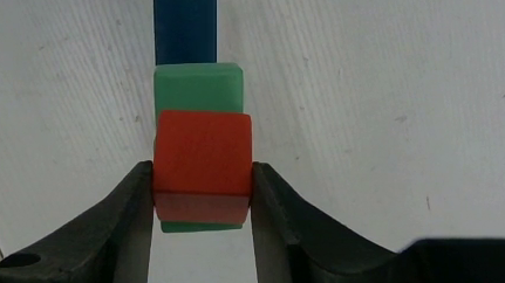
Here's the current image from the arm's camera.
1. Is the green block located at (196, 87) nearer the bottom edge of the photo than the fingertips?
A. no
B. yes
A. no
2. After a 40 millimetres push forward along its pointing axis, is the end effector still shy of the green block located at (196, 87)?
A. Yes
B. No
B. No
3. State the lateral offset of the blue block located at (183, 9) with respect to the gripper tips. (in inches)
0.4 inches left.
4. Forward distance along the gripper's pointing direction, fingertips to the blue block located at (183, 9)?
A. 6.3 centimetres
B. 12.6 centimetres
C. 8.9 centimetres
C. 8.9 centimetres
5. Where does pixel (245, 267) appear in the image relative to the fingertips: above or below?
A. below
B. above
A. below
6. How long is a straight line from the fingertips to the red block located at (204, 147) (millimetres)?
10 millimetres.
